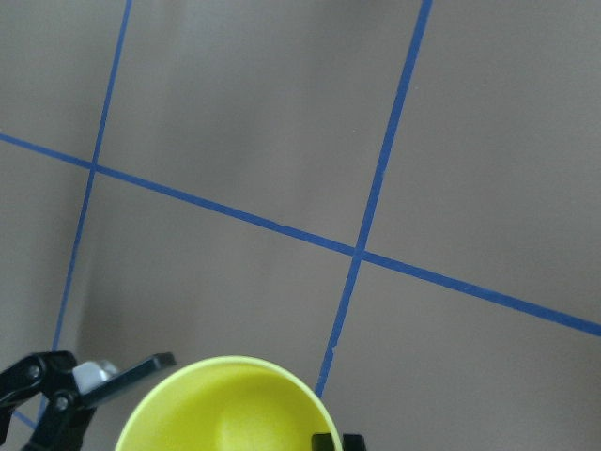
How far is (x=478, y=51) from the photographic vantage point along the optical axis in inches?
16.26

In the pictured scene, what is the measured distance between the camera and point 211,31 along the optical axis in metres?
0.537

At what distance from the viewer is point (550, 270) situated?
385 mm

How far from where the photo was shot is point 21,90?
26.73 inches

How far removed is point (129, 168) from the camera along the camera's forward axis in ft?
1.918

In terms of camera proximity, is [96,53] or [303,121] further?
[96,53]

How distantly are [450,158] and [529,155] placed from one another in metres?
0.068

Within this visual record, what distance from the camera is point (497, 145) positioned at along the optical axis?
15.91 inches

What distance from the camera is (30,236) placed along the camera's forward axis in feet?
2.169

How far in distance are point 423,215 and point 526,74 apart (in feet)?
0.517

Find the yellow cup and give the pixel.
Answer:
[225, 409]

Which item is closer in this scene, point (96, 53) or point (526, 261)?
point (526, 261)

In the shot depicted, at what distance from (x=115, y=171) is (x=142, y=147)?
5.4 centimetres

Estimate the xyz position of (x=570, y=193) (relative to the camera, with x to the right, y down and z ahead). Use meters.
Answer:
(0.237, -0.027, 0.380)

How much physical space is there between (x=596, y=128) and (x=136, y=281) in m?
0.539

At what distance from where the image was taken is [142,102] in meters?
0.578

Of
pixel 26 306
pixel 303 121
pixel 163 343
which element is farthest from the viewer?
pixel 26 306

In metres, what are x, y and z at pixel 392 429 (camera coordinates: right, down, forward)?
(0.093, 0.207, 0.435)
